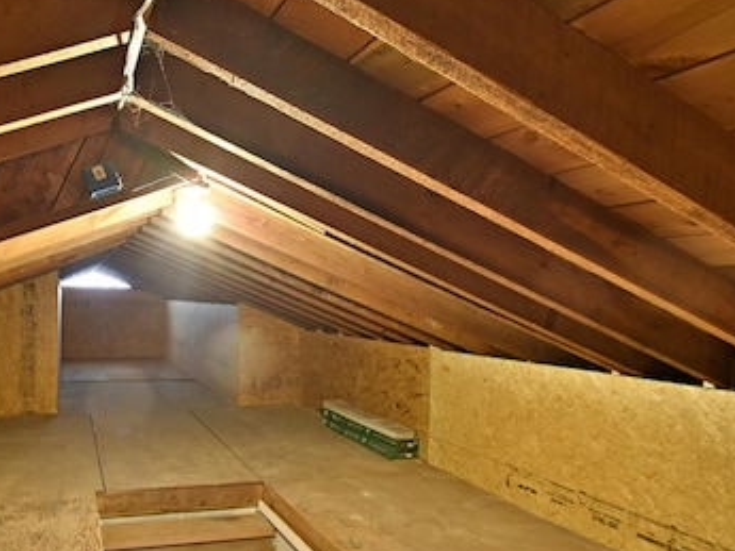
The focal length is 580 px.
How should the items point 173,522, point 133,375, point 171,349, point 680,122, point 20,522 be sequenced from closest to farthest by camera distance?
point 680,122
point 20,522
point 173,522
point 133,375
point 171,349

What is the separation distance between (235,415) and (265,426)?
1.71 feet

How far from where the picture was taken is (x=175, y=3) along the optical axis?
4.30 feet

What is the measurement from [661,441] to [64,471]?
348cm

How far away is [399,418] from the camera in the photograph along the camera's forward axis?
479 cm

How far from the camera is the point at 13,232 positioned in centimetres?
185

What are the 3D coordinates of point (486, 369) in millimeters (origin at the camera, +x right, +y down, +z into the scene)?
(708, 610, 3890)

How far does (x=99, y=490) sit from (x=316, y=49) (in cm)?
301

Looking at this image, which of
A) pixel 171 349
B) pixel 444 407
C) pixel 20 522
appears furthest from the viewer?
pixel 171 349

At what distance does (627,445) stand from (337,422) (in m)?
2.55

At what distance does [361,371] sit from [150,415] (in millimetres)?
2104

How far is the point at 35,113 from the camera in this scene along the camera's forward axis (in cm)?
144

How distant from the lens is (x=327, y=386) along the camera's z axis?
6.06 meters

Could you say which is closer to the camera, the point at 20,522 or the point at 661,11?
the point at 661,11

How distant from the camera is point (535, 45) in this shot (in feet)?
3.76

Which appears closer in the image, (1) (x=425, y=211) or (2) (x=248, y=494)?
(1) (x=425, y=211)

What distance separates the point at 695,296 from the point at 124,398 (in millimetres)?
5731

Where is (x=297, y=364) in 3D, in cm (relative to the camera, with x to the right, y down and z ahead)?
(-80, 98, 625)

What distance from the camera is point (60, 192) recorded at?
79.6 inches

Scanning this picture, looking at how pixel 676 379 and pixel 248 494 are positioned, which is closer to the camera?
pixel 676 379

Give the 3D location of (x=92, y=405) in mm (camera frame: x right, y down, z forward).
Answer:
(-2938, 1390, 5677)

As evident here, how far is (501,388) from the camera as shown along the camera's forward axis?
3783 mm

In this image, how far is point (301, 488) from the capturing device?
358 centimetres
